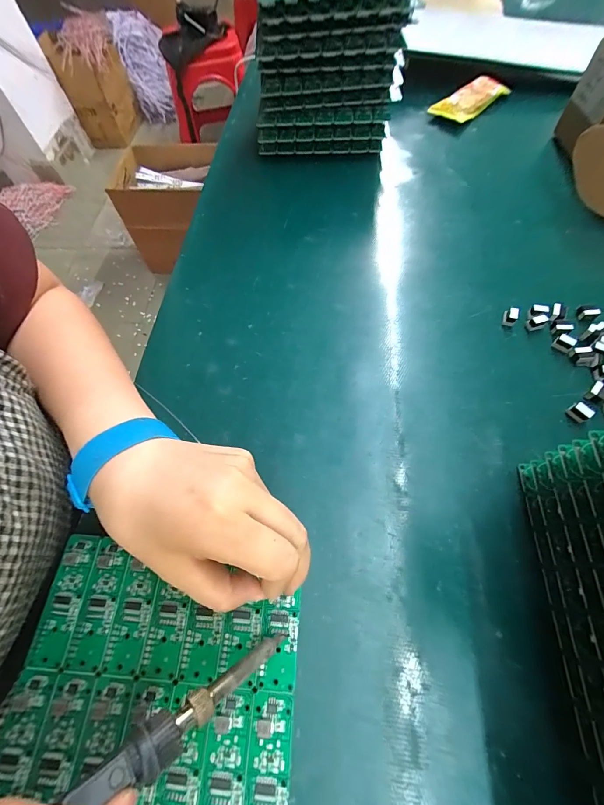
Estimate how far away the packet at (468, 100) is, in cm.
44.3
